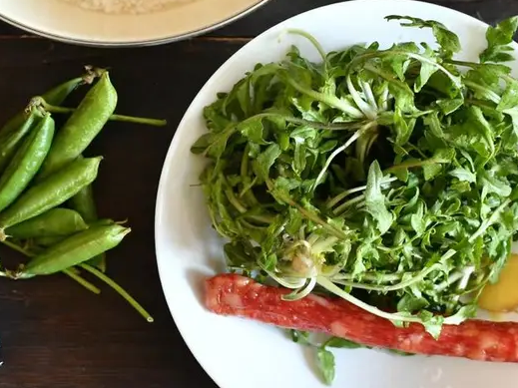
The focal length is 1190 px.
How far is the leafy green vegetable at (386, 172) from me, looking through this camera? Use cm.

roughly 46.9 cm

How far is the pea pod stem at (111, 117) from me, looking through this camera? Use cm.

roughly 52.5 cm

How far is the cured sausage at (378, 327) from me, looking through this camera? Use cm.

roughly 50.5 cm

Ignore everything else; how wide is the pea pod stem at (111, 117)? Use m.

roughly 0.002 m

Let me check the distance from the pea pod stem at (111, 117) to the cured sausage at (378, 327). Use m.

roughly 0.147 m

